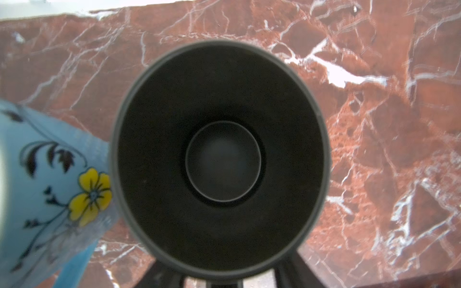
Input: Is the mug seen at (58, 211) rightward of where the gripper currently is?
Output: no
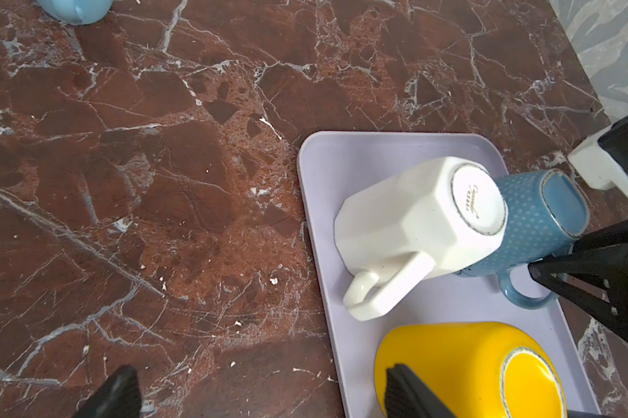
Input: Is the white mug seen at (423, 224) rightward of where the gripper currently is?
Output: yes
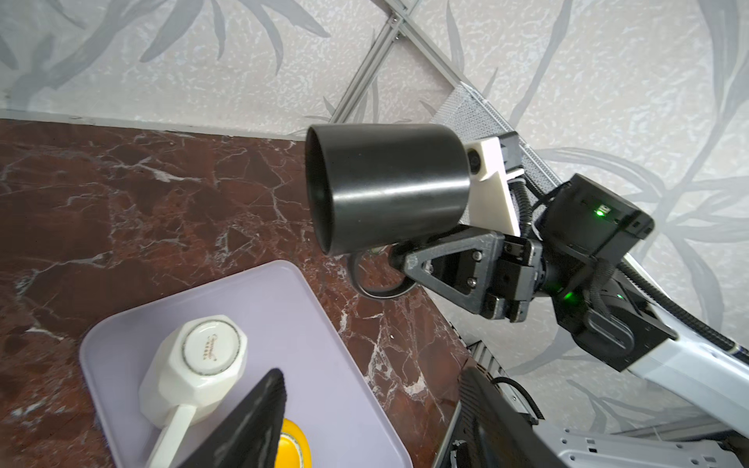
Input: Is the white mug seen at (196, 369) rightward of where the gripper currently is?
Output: no
